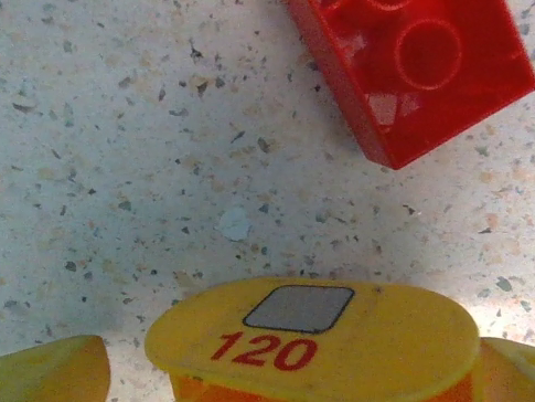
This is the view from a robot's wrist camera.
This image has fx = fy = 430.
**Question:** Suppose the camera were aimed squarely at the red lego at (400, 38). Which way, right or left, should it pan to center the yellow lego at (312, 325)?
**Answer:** left

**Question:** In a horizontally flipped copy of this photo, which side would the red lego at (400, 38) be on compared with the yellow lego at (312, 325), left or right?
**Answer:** left

